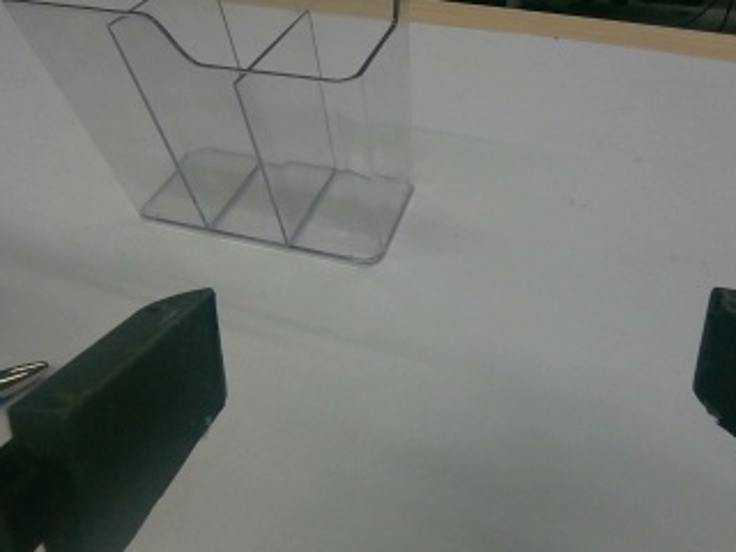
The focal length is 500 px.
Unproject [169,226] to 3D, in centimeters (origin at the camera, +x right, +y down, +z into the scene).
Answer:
(-9.4, -2.4, 24.6)

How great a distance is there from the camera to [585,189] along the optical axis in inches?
9.30

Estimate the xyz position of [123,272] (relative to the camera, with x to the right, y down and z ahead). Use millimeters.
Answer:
(-108, -1, 231)

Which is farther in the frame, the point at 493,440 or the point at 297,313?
the point at 297,313

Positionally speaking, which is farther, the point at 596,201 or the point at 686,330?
the point at 596,201

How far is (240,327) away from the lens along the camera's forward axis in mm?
204

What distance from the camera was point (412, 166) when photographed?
24.0cm

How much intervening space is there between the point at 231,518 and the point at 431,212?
0.15m

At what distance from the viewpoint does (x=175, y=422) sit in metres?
0.08

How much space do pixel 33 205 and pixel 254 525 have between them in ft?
0.68

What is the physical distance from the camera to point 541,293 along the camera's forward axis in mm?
199

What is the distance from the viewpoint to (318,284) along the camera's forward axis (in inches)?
8.44

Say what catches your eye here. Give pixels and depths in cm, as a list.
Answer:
- organizer (258, 139): 17.9 cm

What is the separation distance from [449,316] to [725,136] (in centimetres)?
19.3

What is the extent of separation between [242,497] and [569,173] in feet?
0.67

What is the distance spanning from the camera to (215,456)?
171 mm

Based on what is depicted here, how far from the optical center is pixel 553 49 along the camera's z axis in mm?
328

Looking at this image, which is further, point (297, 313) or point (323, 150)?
point (297, 313)
